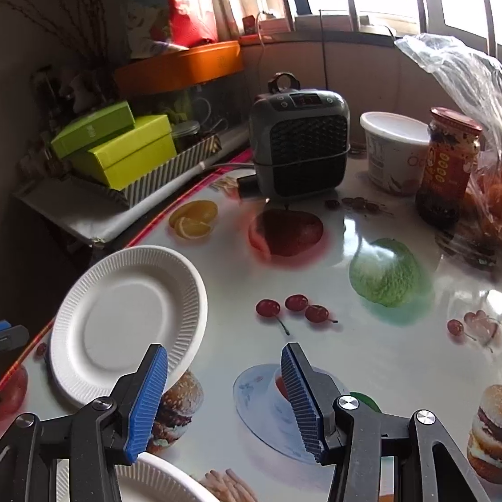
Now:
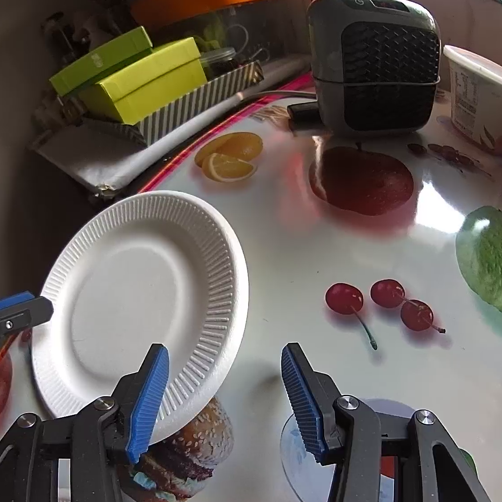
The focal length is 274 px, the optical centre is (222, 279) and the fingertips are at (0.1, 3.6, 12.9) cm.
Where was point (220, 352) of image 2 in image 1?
[190, 344]
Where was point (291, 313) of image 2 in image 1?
[234, 318]
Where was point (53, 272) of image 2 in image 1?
[66, 301]
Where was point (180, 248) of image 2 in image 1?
[162, 283]
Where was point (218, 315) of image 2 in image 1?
[189, 324]
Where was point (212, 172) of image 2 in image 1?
[182, 232]
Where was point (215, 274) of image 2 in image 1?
[186, 298]
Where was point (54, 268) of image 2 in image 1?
[66, 299]
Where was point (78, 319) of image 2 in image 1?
[89, 332]
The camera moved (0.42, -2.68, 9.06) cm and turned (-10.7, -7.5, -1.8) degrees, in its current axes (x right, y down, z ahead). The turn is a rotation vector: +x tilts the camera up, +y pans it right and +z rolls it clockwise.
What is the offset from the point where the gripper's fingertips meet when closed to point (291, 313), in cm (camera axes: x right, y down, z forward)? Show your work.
In image 1: (234, 318)
Lens distortion: small
With the camera's turn undone = (234, 318) rotated by (10.7, 7.5, 1.8) degrees = (270, 268)
Disparity in y = 268 − 313 = -45 px
Pixels from centre = 268 − 279 = -11 px
Depth = (focal length × move down − pixels from centre × move ahead) / disparity = (274 × (-2.68) − (-11) × 9.06) / (-45) = (-734.32 − (-99.66)) / (-45) = -634.66 / (-45) = 14.1 cm
Right of the camera ≈ 3.7 cm
Down from the camera ≈ 1.8 cm
Offset = (right, down, depth) − fingertips = (3.7, 1.8, 14.1) − (0.1, 3.6, 12.9) = (3.6, -1.8, 1.2) cm
If I closed now, would that point be between the fingertips? no
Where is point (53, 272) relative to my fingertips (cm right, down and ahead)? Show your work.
In image 1: (66, 301)
Lens distortion: large, but it mostly cancels out here
With the camera's turn undone = (66, 301) rotated by (10.7, 7.5, 1.8) degrees = (110, 246)
Disparity in x = 110 − 53 = 57 px
Pixels from centre = 110 − 222 = -112 px
Depth = (focal length × move right − pixels from centre × move ahead) / disparity = (274 × 0.42 − (-112) × 9.06) / 57 = (115.08 − (-1014.72)) / 57 = 1129.8 / 57 = 19.8 cm
Right of the camera ≈ -14.1 cm
Down from the camera ≈ -0.5 cm
Offset = (right, down, depth) − fingertips = (-14.1, -0.5, 19.8) − (0.1, 3.6, 12.9) = (-14.2, -4.1, 6.9) cm
If I closed now, would that point be between the fingertips? no
